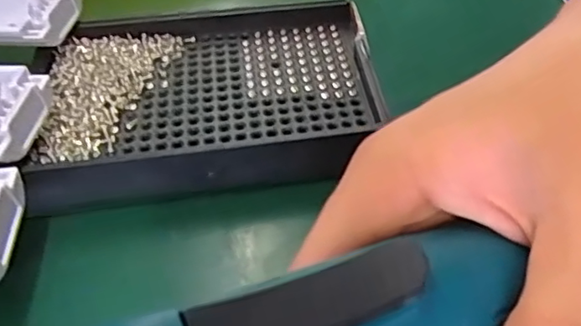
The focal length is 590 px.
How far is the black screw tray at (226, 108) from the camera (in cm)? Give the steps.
Opposite edges: (22, 164), (386, 117)
Real size ≈ 15.1 cm
Size in pixels = √((386 - 22)² + (164 - 117)²) = 367 px
Distance = focal length · real size / size in pixels = 590 · 15.1 / 367 = 24.3 cm
